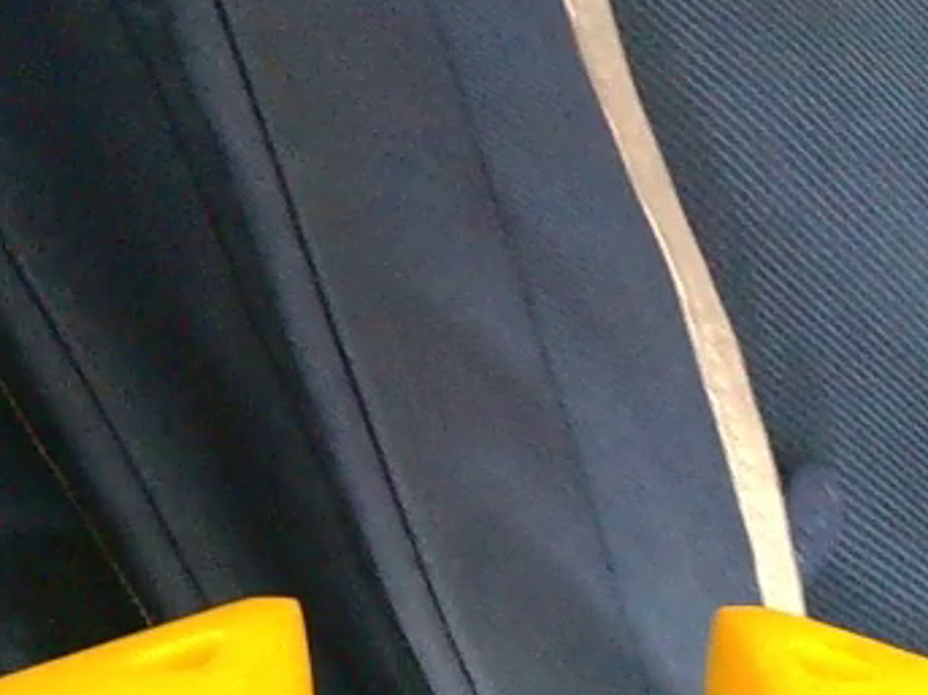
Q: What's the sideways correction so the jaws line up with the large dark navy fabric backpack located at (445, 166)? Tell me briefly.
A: Best guess: 1 cm to the left.
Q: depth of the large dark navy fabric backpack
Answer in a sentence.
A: It's 14 cm away.
